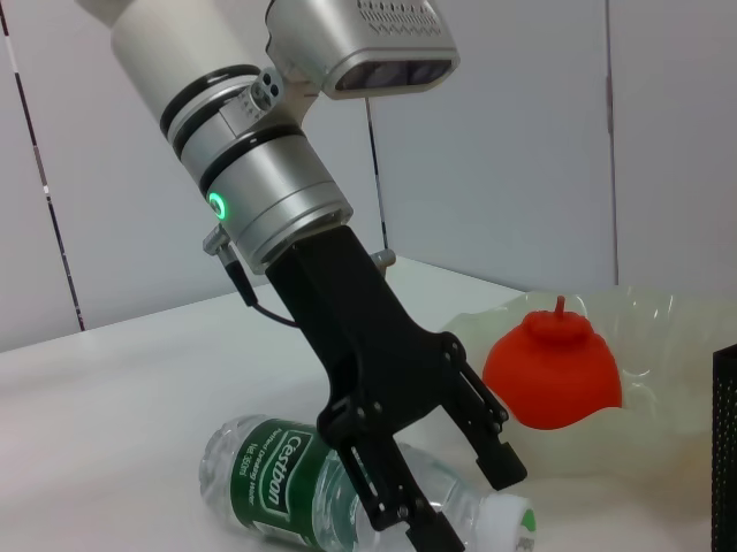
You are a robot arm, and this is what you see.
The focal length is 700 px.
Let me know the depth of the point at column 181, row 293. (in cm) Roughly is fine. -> 92 cm
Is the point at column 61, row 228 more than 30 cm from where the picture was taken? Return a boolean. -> true
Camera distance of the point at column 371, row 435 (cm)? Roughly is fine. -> 27 cm
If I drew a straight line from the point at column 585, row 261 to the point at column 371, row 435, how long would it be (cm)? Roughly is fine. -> 45 cm
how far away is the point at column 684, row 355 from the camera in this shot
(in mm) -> 493 mm
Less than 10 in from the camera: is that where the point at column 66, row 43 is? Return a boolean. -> false
